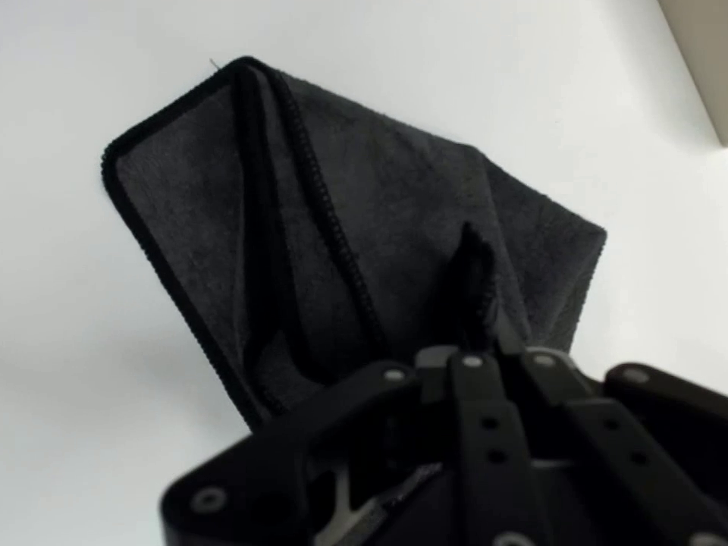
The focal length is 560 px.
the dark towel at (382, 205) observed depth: 20.0 cm.
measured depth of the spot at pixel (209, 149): 22.9 cm.
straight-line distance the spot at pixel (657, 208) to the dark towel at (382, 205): 13.1 cm.
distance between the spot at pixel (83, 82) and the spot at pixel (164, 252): 8.7 cm.
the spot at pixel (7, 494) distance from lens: 22.6 cm.
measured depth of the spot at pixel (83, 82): 24.2 cm.
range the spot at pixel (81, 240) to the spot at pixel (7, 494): 10.6 cm.
